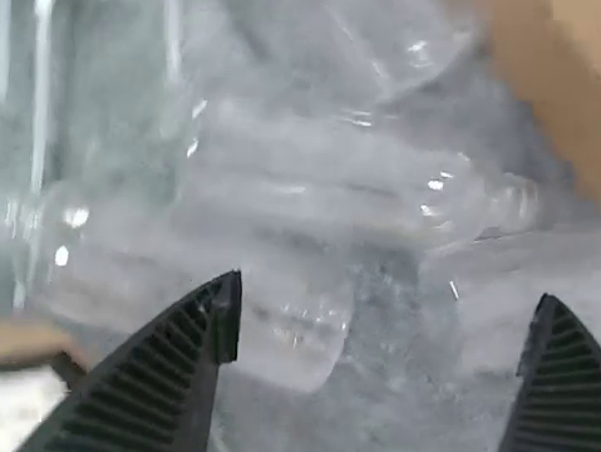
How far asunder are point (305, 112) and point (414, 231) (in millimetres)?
60

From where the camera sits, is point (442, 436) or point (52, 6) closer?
point (52, 6)

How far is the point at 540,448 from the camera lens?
0.09 m

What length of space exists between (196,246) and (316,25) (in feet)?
0.28

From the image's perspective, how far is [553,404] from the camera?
0.308 ft

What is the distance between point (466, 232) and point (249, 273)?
0.269 ft

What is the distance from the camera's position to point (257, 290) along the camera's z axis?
0.21 m

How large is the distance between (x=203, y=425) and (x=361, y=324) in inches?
4.66

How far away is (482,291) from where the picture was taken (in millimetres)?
223

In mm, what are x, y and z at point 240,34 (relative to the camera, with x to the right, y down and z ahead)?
(-20, -63, 185)

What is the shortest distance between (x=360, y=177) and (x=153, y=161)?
7.2 centimetres

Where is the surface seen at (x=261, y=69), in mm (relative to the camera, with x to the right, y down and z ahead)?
(-13, -52, 188)

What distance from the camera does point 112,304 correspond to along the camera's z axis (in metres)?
0.20

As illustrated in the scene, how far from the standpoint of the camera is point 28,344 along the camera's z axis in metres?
0.20

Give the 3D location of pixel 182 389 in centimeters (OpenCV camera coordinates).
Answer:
(-2.0, 2.8, 9.9)

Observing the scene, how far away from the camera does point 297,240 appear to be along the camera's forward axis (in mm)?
204

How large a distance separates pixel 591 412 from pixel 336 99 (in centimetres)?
13.0

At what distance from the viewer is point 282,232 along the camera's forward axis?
20.3 cm

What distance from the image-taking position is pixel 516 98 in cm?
20.5
